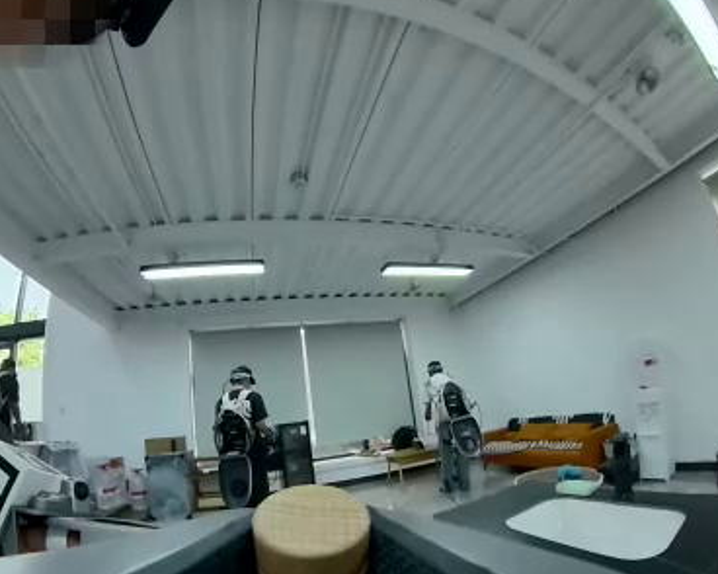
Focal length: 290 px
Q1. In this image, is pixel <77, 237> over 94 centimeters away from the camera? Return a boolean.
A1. True

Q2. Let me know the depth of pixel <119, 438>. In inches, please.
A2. Roughly 117.5 inches.

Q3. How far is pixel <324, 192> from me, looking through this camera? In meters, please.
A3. Roughly 2.612 meters.

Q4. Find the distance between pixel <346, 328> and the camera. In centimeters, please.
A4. Roughly 497.0 centimeters.

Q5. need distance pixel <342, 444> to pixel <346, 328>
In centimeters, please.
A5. Roughly 192.7 centimeters.

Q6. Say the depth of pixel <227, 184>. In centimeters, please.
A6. Roughly 226.8 centimeters.

